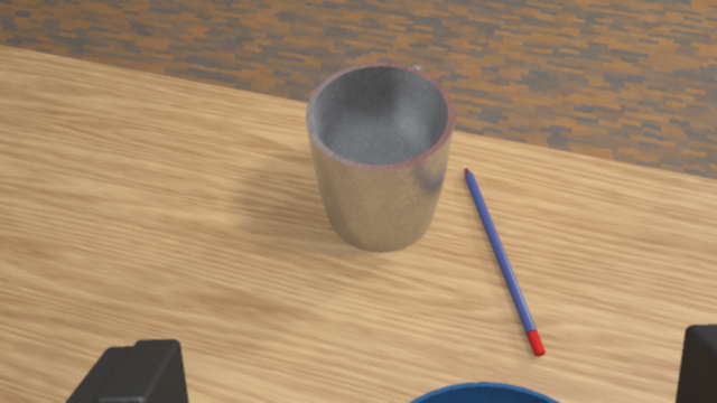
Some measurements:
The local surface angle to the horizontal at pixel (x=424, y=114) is 88°.
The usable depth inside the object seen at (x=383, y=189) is 9 centimeters.
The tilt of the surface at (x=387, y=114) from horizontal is 87°.
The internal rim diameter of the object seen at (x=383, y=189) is 8 centimeters.
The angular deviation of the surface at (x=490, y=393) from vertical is 14°.
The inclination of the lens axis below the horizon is 54°.
